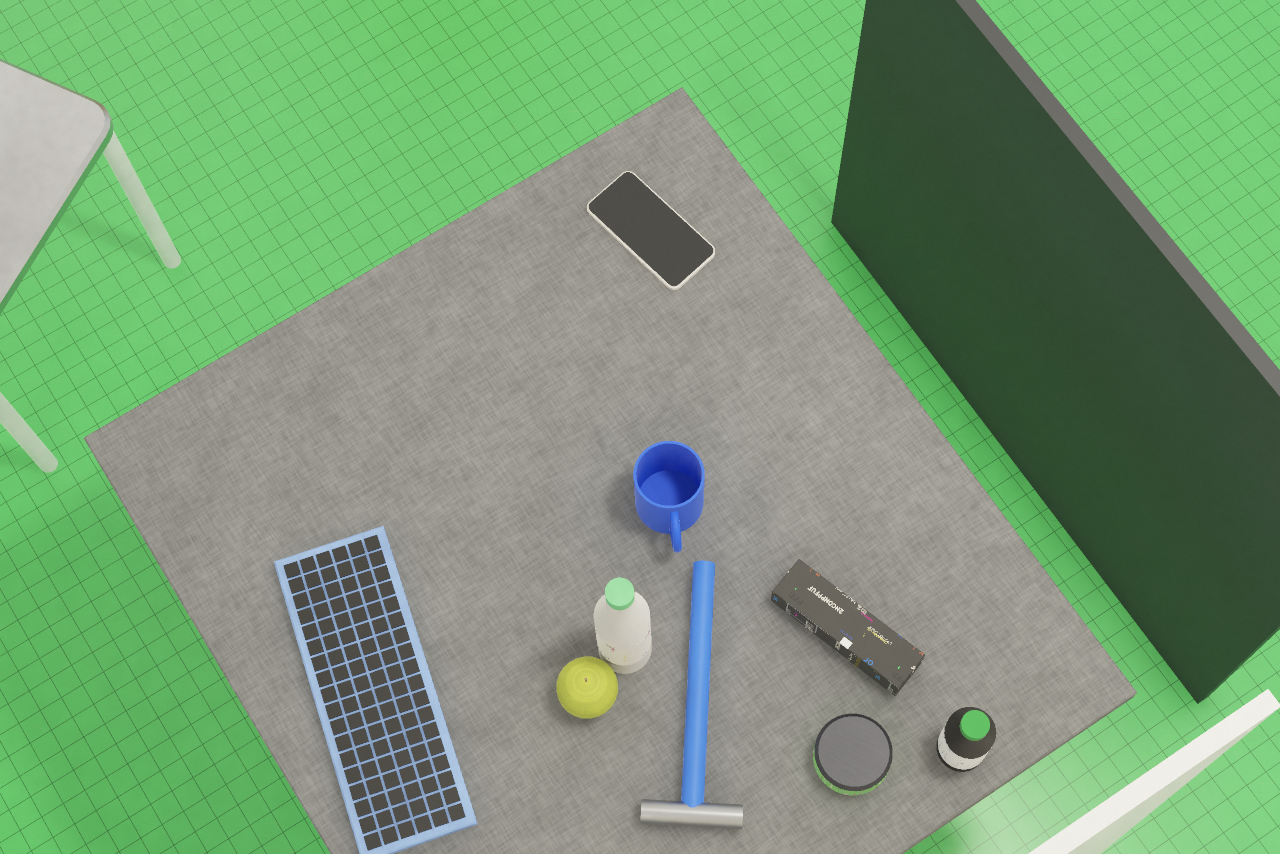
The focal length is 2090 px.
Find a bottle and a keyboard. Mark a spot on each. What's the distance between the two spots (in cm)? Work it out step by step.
Bottle: pixel (966, 739), depth ≈ 220.0 cm
Keyboard: pixel (374, 694), depth ≈ 232.0 cm
Gap in the image plane ≈ 63.8 cm
Depth gap = 232.0 - 220.0 = 12.0 cm
Straight-line distance = √(gap in the image plane² + depth gap²) = √(63.8² + 12.0²) = 64.9 cm
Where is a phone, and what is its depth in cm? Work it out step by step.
Pixel: (651, 230)
Edges: (606, 188), (696, 272)
Apparent size = √((696 - 606)² + (272 - 188)²) = 123 px
Physical size ≈ 15.4 cm
Distance from the camera = focal length × physical size / apparent size = 2090 × 15.4 / 123 = 261.7 cm
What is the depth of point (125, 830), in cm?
302.4
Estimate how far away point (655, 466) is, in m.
2.393
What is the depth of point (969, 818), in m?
3.009
